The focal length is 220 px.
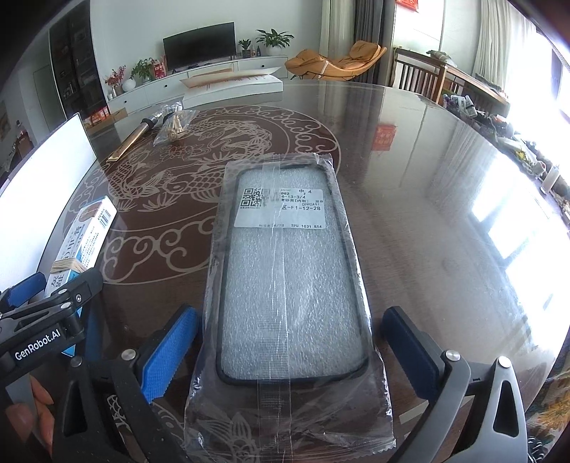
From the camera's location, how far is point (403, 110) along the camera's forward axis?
13.81 inches

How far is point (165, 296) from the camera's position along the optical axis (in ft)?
0.40

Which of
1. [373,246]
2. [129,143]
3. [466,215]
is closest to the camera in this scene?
[373,246]

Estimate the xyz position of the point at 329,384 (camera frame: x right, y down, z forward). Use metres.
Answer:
(0.018, 0.062, 0.081)

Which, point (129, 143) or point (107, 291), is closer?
point (107, 291)

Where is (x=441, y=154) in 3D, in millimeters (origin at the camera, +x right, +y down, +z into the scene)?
(222, -131, 241)

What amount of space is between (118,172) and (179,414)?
28.7 cm

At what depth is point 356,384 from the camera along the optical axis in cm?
8.1

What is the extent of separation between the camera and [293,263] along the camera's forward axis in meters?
0.12

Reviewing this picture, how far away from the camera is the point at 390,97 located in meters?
0.41

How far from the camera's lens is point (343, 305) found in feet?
0.34

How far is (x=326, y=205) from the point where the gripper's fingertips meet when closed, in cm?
6.9

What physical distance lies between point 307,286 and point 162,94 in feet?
10.12

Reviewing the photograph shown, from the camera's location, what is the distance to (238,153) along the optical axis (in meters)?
0.22

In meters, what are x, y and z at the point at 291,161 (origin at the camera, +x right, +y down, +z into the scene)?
(0.003, -0.071, 0.177)

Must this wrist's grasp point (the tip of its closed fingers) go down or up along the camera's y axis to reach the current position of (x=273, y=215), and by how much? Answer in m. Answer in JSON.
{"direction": "up", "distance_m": 0.055}

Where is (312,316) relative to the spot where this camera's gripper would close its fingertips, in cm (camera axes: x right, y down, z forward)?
(1.0, -0.2, -2.9)

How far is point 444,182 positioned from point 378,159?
85 mm

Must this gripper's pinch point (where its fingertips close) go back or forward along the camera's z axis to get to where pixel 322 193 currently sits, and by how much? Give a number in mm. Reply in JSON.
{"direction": "forward", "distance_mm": 21}

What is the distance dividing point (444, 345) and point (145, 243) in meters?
0.22

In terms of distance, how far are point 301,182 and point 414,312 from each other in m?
0.12

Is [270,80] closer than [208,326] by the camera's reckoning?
No

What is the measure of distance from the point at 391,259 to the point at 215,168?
0.18m

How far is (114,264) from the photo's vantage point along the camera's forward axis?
0.441ft

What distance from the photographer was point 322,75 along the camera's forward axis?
1496mm

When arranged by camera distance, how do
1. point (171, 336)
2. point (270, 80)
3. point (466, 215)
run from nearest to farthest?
point (171, 336) < point (466, 215) < point (270, 80)

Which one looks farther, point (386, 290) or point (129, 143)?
point (129, 143)
